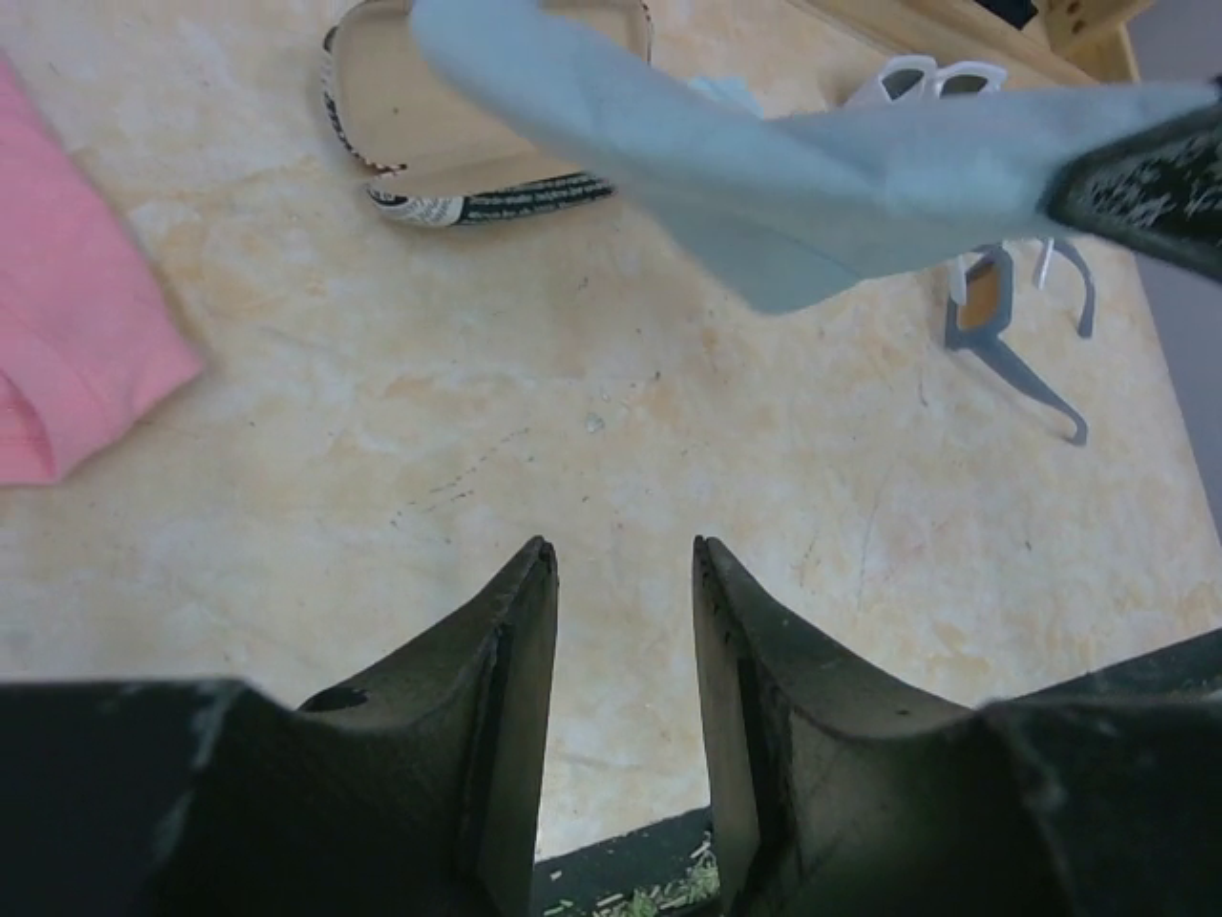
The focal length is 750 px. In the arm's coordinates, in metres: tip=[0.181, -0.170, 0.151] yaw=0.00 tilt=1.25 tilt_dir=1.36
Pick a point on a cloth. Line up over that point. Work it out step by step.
Cloth: at (90, 344)
Spot straight below the gripper: (419, 622)
Gap right in the picture: about -0.111 m
Gap up in the picture: about 0.070 m
Picture right, in the arm's axes = (cos(yaw), sin(yaw)) = (cos(0.00), sin(0.00)) = (1.000, 0.000)
Picture up, in the arm's axes = (-sin(yaw), cos(yaw)) = (0.000, 1.000)
Move = gap right * picture right + gap up * picture up = -0.111 * (1.000, 0.000) + 0.070 * (0.000, 1.000) = (-0.111, 0.070) m
Target = tip + move = (0.181, -0.170) + (-0.111, 0.070) = (0.070, -0.100) m
Length of the move = sqrt((-0.111)^2 + 0.070^2) = 0.131 m
Lined up already (within 0.02 m)? 0.131 >= 0.02, so no
